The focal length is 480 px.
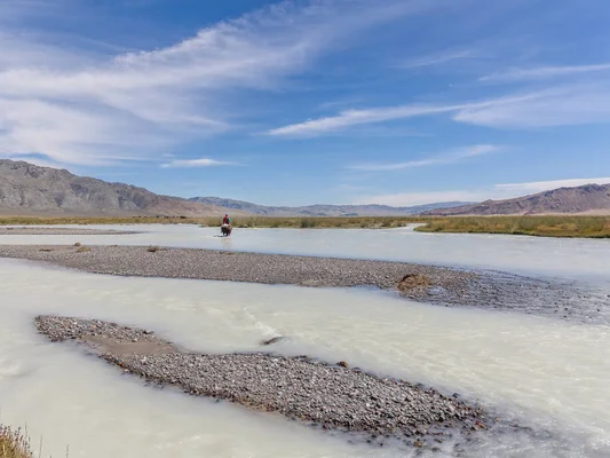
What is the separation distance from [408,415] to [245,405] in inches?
89.9

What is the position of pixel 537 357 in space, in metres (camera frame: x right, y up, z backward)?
(4.35, -2.42, -8.89)

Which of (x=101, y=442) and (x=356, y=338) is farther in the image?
(x=356, y=338)

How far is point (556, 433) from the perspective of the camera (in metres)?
6.00

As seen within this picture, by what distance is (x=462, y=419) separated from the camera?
638cm

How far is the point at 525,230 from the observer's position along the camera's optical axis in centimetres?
4719

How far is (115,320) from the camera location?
12.3 meters

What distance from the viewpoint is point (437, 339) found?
10.2 m

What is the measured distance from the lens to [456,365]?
8.49 metres

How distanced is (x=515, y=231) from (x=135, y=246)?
117ft

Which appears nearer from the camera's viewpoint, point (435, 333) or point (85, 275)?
point (435, 333)

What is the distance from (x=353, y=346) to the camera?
978 centimetres

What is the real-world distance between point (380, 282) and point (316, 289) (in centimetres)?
266

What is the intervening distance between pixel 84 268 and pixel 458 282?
16656 millimetres

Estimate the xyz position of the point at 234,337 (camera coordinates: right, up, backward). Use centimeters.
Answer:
(-155, -237, -1059)

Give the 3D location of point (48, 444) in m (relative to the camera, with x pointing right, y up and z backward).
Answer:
(-3.03, -2.55, -5.79)

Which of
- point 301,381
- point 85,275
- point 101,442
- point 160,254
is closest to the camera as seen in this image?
point 101,442

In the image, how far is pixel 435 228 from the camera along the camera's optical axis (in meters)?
56.2

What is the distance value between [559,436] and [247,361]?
5.01 m

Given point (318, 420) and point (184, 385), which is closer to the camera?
point (318, 420)

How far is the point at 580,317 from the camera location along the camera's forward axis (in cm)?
1192

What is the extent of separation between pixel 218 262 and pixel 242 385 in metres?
16.7

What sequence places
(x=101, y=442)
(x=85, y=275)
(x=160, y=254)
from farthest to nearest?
(x=160, y=254) → (x=85, y=275) → (x=101, y=442)
